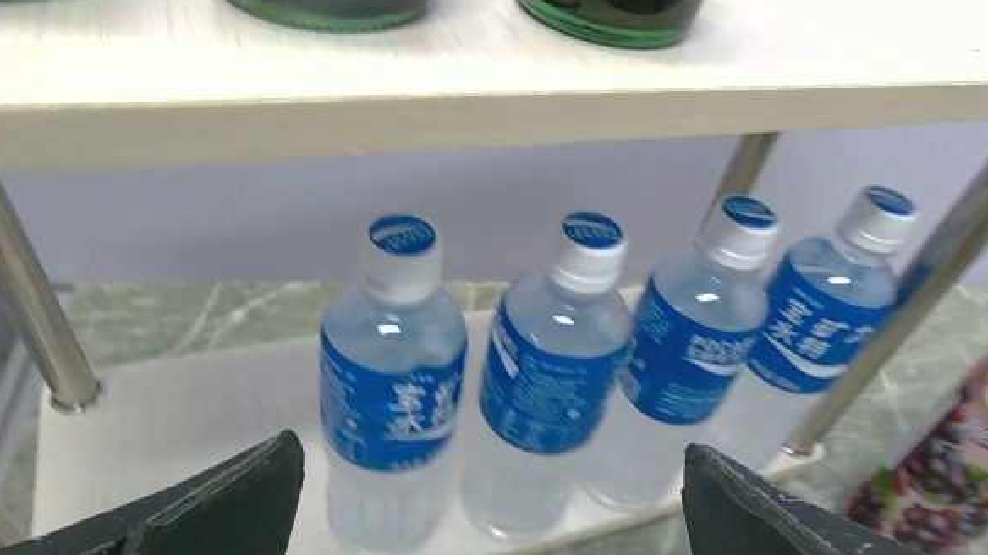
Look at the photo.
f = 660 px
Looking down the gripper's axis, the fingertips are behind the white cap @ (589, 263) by 12 centimeters.
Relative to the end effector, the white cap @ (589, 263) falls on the right.
